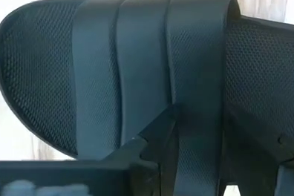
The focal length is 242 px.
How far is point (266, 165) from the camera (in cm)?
6.6
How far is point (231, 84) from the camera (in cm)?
11.9
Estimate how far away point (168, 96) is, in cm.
11.3
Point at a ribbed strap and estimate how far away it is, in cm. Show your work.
Location: (150, 61)
Edges: (72, 80), (221, 98)
Span in the image = √((221 − 72)² + (98 − 80)²) = 150 px
Actual span ≈ 7.5 cm
Distance = focal length × actual span / span in the image = 242 × 7.5 / 150 = 12.1 cm
